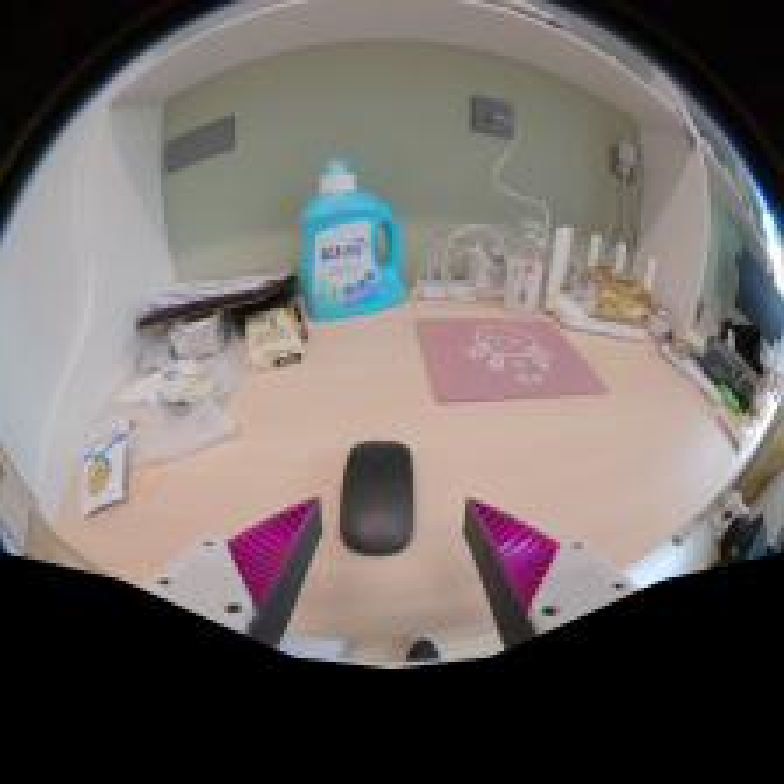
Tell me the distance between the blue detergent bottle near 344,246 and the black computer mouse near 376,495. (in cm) It comes to 38.0 cm.
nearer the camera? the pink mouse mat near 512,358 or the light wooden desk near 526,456 The closer one is the light wooden desk.
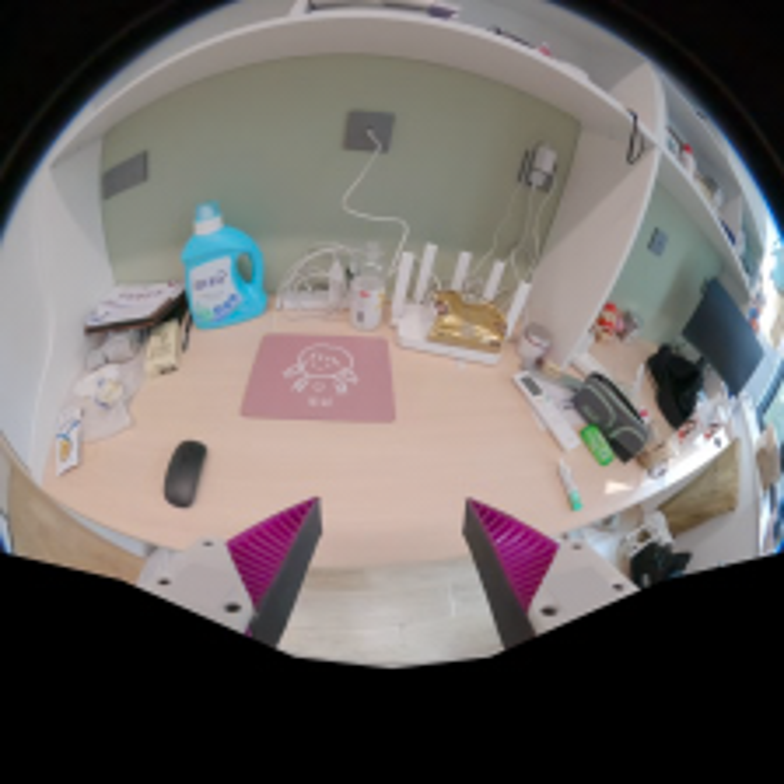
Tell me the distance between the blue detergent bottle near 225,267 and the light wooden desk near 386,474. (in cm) It comes to 48.5 cm.
